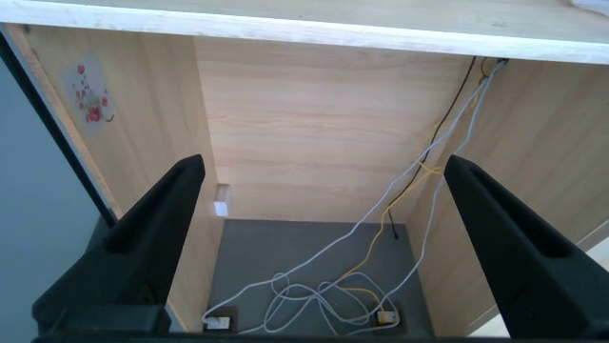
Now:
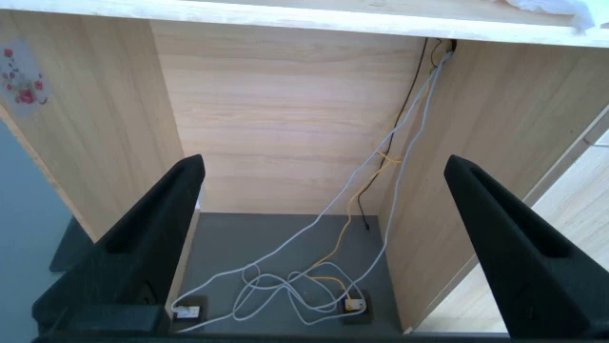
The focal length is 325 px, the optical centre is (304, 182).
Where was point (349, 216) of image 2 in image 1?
[382, 225]
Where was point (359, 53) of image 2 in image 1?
[405, 62]
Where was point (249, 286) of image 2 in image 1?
[279, 296]
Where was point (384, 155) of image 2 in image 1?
[423, 165]
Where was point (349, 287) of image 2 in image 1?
[383, 299]
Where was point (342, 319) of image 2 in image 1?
[373, 332]
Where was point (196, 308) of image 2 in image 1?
[226, 319]
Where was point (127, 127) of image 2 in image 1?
[172, 138]
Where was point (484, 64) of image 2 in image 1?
[548, 76]
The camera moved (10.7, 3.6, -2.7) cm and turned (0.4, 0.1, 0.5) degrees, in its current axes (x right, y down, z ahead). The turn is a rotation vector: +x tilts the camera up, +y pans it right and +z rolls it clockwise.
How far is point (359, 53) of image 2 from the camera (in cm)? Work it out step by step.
In image 1: (405, 62)
Lens distortion: small
Corrected for the turn = (405, 62) rotated by (-0.4, -0.1, -0.5) degrees = (403, 64)
Disparity in x = 403 - 359 = 44 px
Pixels from centre = 403 - 304 = 99 px
Depth = (focal length * move right - pixels from centre * move ahead) / disparity = (325 * 10.7 - 99 * (-2.7)) / 44 = (3477.5 - (-267.3)) / 44 = 3744.8 / 44 = 85.1 cm
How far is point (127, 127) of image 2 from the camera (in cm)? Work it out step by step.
In image 1: (172, 138)
Lens distortion: small
Corrected for the turn = (172, 138) rotated by (-0.4, -0.1, -0.5) degrees = (171, 141)
Disparity in x = 171 - 127 = 44 px
Pixels from centre = 171 - 304 = -133 px
Depth = (focal length * move right - pixels from centre * move ahead) / disparity = (325 * 10.7 - (-133) * (-2.7)) / 44 = (3477.5 - 359.1) / 44 = 3118.4 / 44 = 70.9 cm
